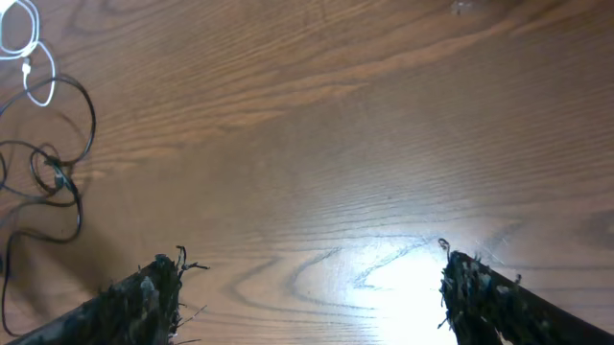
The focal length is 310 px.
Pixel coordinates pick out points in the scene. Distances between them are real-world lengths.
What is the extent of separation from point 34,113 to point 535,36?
2.523 feet

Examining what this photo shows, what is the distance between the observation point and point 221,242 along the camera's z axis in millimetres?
445

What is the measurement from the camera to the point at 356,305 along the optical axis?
1.249ft

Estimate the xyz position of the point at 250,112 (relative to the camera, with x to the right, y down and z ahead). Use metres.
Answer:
(-0.069, -0.076, 0.405)

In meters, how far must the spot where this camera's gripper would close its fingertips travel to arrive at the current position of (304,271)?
0.321

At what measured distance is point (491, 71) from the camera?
30.3cm

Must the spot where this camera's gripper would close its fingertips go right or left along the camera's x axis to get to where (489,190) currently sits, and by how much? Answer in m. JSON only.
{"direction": "right", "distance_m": 0.190}

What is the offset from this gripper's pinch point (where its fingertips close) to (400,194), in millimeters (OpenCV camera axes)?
(108, -9, 253)

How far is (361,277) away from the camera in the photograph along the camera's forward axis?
375mm

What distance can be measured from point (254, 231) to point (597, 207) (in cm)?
36.8

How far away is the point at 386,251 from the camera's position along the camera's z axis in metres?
0.361

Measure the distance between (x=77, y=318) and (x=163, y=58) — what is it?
45.8cm

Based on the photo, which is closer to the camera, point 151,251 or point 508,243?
point 508,243

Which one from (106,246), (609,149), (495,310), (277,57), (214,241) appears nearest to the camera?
(495,310)

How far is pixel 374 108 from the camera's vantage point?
0.348m

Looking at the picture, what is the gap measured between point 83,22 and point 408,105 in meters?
0.525

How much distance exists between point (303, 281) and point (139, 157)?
31.6 cm

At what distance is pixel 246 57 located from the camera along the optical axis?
0.400m

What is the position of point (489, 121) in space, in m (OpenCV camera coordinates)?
(0.185, -0.050, 0.308)

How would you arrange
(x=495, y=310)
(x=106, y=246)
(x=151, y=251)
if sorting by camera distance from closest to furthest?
(x=495, y=310) < (x=151, y=251) < (x=106, y=246)

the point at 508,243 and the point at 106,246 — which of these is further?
the point at 106,246

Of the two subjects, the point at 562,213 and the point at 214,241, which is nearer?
the point at 562,213

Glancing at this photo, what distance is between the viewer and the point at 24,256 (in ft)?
2.064

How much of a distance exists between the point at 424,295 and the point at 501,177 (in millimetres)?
153

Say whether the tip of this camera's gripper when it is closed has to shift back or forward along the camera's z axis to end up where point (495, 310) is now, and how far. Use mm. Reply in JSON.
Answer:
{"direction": "back", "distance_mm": 27}

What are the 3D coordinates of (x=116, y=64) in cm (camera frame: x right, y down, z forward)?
(-29.3, -16.6, 48.3)

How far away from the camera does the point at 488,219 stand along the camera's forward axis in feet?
1.043
